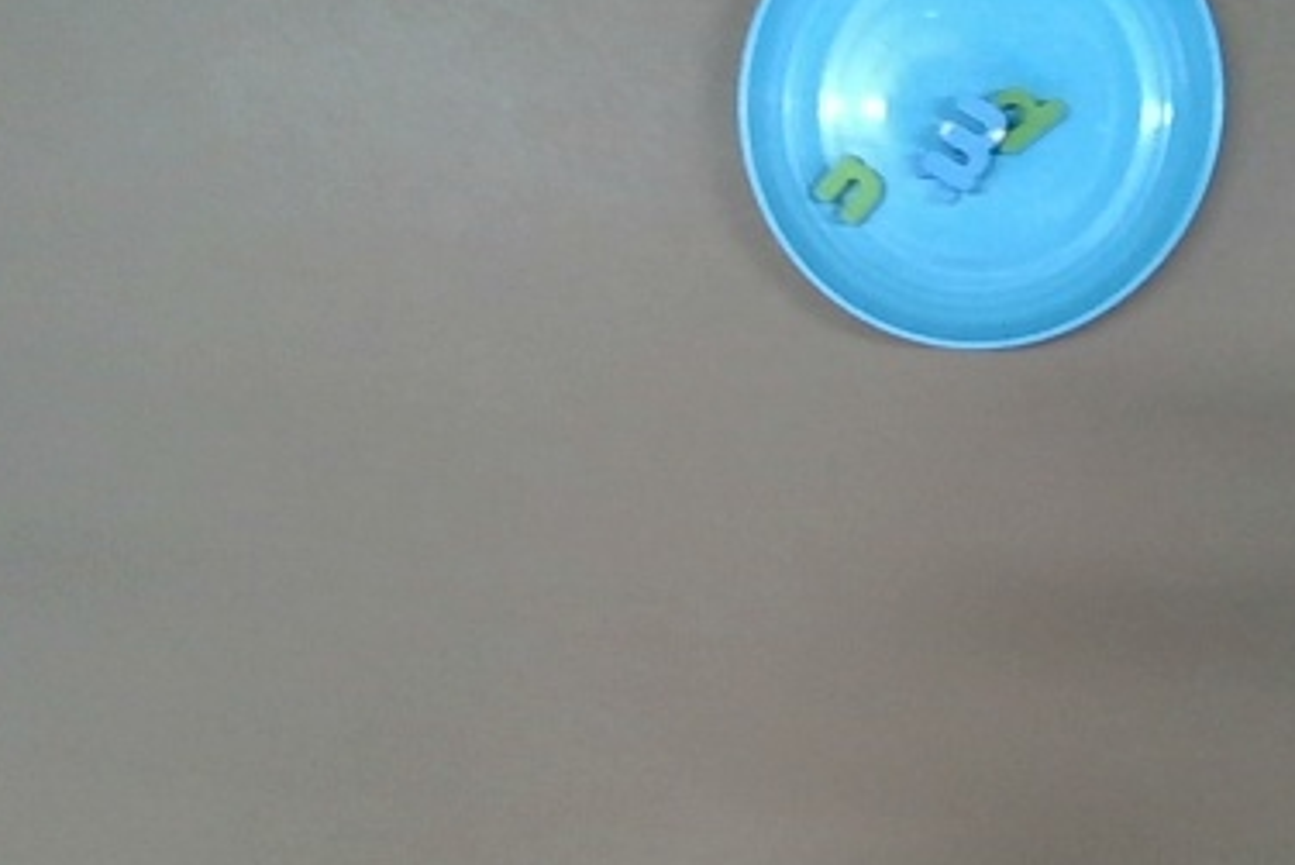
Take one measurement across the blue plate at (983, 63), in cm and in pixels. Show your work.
True span ≈ 19.9 cm
Opposite edges: (742, 99), (1220, 99)
Span in pixels = 1220 − 742 = 478 px
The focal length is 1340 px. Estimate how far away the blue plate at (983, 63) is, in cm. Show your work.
Distance = focal length × true span / span in pixels = 1340 × 19.9 / 478 = 55.8 cm
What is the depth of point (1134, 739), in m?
0.634
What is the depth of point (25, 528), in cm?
63.6
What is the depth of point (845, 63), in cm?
56.9
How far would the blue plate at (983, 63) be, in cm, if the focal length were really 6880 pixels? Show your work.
Distance = focal length × true span / span in pixels = 6880 × 19.9 / 478 = 286.4 cm
